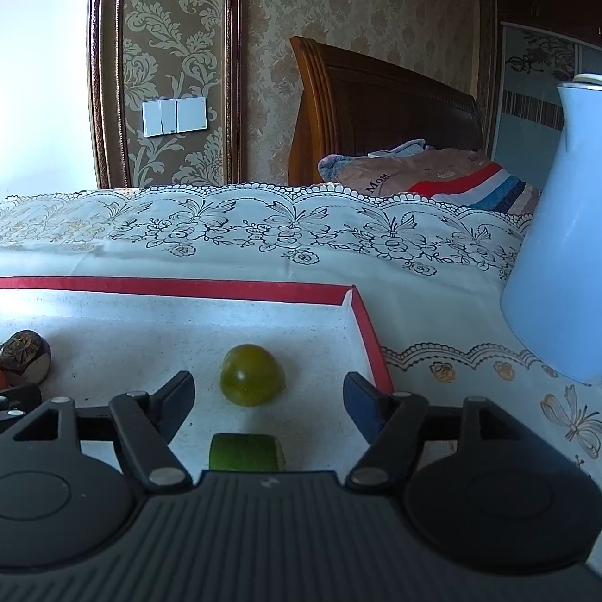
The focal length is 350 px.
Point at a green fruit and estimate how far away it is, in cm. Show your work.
Pixel: (251, 377)
Opposite edges: (220, 375), (284, 375)
Size in the image = 284 - 220 = 64 px
Physical size: about 3.3 cm
Depth = focal length * physical size / size in the image = 350 * 3.3 / 64 = 18.0 cm
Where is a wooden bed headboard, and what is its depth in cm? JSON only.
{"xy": [360, 105], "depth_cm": 105.6}
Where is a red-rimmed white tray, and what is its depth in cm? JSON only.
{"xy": [117, 335], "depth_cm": 22.6}
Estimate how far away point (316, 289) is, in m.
0.23
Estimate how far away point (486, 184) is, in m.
1.21
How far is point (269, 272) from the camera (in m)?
0.30
